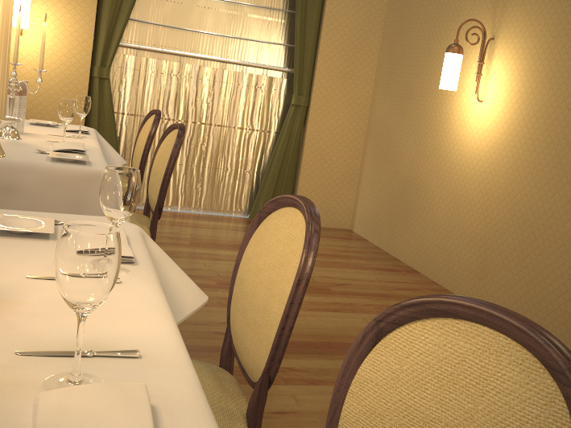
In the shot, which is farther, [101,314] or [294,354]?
[294,354]

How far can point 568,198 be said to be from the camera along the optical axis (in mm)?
3823

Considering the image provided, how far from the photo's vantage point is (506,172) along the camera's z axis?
4351 millimetres

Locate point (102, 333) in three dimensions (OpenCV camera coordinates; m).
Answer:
(-0.31, 0.20, 1.21)

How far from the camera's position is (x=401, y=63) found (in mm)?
5793

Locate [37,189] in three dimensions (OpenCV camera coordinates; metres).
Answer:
(-1.01, -0.10, 2.89)

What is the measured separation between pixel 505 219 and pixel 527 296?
19.9 inches

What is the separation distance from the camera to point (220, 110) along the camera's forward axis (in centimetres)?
609

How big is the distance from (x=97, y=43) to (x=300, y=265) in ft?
14.9

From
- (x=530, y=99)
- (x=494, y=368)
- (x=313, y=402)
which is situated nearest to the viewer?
(x=494, y=368)

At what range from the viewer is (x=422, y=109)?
541 centimetres

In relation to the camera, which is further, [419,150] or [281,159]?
[281,159]

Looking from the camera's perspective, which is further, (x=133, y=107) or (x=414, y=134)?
(x=133, y=107)

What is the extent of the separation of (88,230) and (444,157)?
430cm

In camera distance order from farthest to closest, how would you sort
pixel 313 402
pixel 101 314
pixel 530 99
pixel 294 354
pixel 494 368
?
pixel 530 99 → pixel 294 354 → pixel 313 402 → pixel 101 314 → pixel 494 368

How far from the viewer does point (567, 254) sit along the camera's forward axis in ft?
12.5

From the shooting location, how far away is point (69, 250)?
932mm

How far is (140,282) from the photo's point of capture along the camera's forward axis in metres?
1.51

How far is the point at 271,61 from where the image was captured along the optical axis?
20.3 ft

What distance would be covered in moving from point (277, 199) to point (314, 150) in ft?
14.7

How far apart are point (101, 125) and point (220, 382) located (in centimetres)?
432

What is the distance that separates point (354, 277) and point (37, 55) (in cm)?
293

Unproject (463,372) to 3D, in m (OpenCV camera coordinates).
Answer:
(0.24, 0.22, 0.98)
